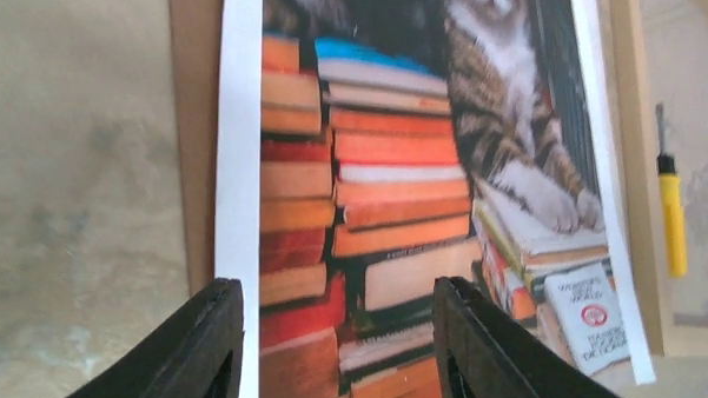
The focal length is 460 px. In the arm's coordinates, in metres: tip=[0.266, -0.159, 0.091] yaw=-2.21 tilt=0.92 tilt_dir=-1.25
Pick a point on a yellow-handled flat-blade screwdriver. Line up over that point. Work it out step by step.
Yellow-handled flat-blade screwdriver: pixel (667, 168)
Going straight down, the gripper lands at: (203, 290)
Offset right in the image ≈ 0.381 m
Offset up in the image ≈ 0.081 m
Image right, in the arm's axes = (cos(yaw), sin(yaw)) = (cos(-2.21), sin(-2.21)) = (-0.597, -0.803)
Image up, in the arm's axes = (-sin(yaw), cos(yaw)) = (0.803, -0.597)
Move = offset right * image right + offset up * image up = 0.381 * (-0.597, -0.803) + 0.081 * (0.803, -0.597) = (-0.162, -0.354) m
Goal = tip + move = (0.266, -0.159) + (-0.162, -0.354) = (0.104, -0.513) m
Distance to move = sqrt((-0.162)^2 + (-0.354)^2) = 0.389 m
Lined up to begin with (within 0.02 m)? 0.389 >= 0.02, so no
